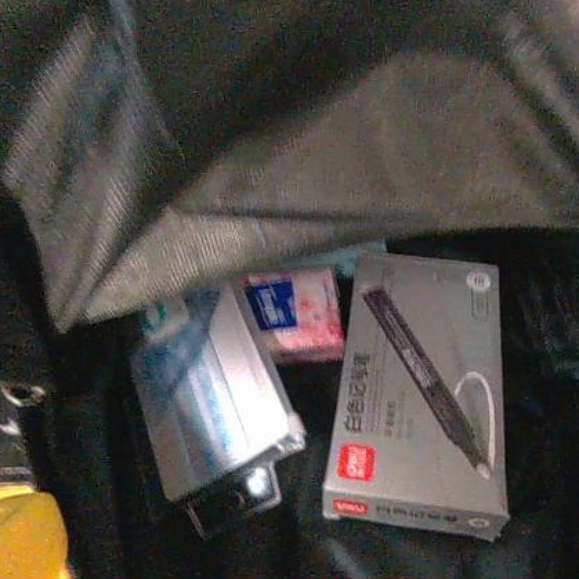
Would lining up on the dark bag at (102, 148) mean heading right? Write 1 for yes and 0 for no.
0
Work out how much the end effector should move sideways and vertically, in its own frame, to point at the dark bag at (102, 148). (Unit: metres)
It's 0.053 m to the left and 0.053 m up in the gripper's frame.
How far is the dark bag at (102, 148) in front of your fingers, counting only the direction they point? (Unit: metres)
0.060 m ahead.
